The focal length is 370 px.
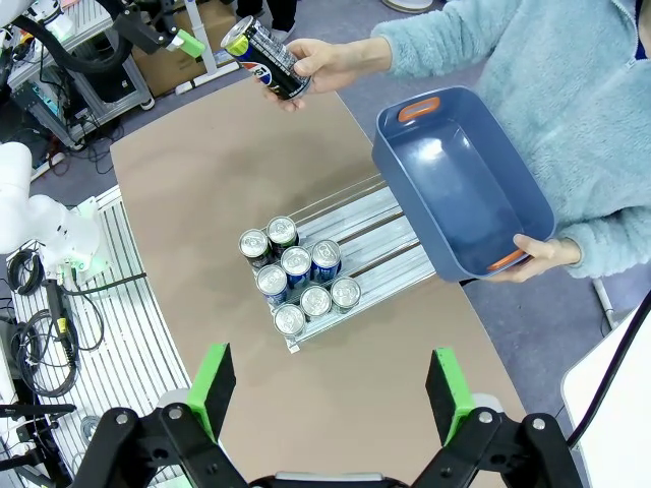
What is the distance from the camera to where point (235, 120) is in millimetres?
854

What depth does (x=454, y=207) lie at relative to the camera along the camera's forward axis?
0.585 meters

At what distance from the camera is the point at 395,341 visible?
0.720 metres

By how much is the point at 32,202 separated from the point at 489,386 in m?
1.090

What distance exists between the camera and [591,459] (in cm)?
64.8

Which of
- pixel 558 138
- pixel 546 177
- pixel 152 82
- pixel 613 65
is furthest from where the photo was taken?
pixel 152 82

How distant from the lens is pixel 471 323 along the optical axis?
73.2 cm

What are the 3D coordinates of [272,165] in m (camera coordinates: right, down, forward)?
(-0.119, -0.200, 0.821)

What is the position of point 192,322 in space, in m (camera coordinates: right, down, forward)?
(-0.272, 0.146, 0.721)

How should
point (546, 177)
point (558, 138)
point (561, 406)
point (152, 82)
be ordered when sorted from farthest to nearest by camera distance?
point (152, 82) → point (561, 406) → point (546, 177) → point (558, 138)

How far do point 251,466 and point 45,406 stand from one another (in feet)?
1.655

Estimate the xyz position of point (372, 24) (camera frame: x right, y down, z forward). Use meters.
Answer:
(0.320, -1.483, 2.057)

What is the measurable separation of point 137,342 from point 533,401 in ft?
5.860

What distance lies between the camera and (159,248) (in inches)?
29.97

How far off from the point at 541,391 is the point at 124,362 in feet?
6.082

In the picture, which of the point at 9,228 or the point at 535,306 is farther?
the point at 535,306

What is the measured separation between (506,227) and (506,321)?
4.250 ft

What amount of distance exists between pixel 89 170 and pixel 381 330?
1913 millimetres

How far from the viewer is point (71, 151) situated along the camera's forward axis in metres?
1.803

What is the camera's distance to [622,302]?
5.524 feet

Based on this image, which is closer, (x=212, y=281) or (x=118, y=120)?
(x=212, y=281)

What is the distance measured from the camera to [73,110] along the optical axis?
1632mm

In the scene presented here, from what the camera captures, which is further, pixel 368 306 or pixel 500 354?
pixel 500 354
